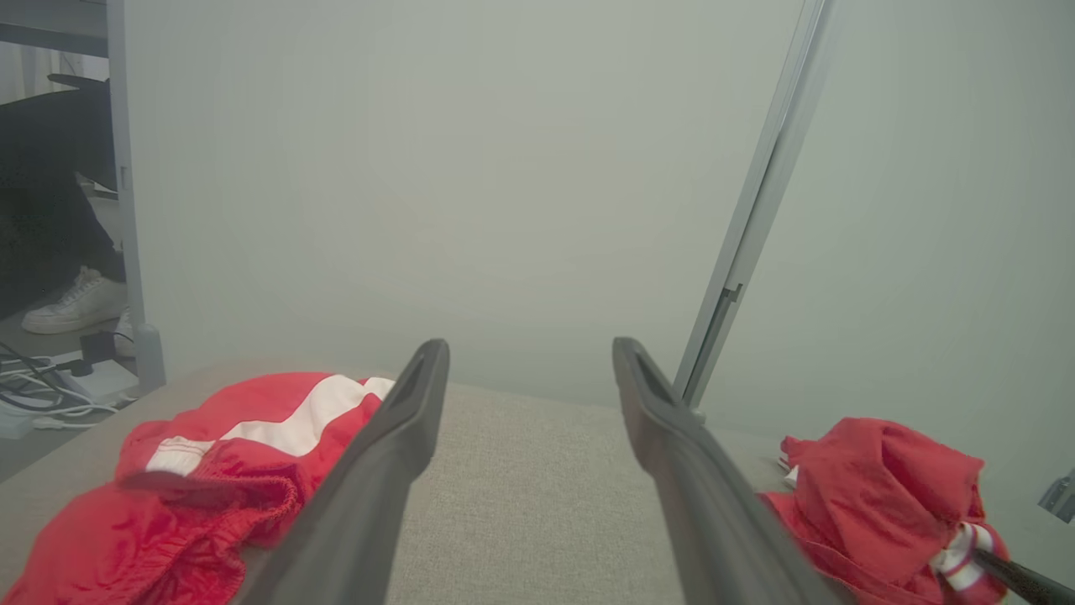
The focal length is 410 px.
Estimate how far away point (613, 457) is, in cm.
38.8
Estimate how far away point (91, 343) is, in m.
0.912
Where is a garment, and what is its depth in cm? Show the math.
Pixel: (222, 469)
Edge pixels: (131, 432), (255, 546)
Span in pixels = √((255 − 131)² + (546 − 432)²) = 168 px
Actual span ≈ 9.2 cm
Depth = focal length × actual span / span in pixels = 410 × 9.2 / 168 = 22.5 cm
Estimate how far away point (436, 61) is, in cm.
58.3
